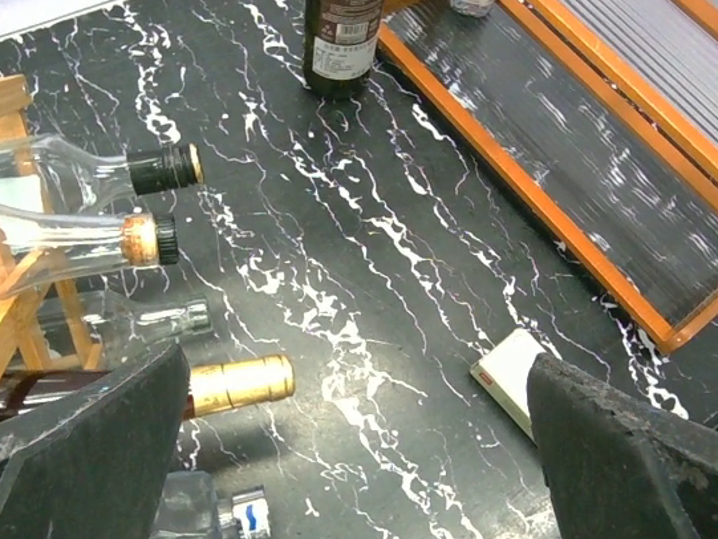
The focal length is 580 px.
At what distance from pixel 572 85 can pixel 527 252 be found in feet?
0.76

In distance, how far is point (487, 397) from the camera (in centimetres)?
50.6

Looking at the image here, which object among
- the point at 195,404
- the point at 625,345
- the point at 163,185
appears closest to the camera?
the point at 195,404

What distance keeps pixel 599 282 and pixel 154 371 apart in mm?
527

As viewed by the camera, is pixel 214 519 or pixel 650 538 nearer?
pixel 650 538

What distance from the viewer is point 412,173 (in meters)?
0.60

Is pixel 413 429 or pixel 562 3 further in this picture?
pixel 562 3

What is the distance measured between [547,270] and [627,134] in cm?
20.7

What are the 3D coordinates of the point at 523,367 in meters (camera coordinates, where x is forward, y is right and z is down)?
(0.483, 0.140, 0.083)

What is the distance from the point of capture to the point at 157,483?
0.417 feet

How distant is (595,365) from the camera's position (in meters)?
0.53

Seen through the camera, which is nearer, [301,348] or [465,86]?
[301,348]

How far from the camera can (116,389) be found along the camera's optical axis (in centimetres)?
10.9

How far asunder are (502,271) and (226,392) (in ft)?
1.05

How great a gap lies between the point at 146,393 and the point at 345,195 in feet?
1.53

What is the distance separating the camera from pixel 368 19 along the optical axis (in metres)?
0.52

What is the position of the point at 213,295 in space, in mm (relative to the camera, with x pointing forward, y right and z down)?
(517, -131, 24)

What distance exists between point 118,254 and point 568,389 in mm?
249

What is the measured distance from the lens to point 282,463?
18.19 inches

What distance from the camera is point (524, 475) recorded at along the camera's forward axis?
480 millimetres

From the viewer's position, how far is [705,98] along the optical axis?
495mm

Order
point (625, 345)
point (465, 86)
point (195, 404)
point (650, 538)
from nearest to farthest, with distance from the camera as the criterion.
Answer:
point (650, 538)
point (195, 404)
point (625, 345)
point (465, 86)

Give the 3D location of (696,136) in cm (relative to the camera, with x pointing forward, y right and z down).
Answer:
(45.7, 27.0, -10.7)
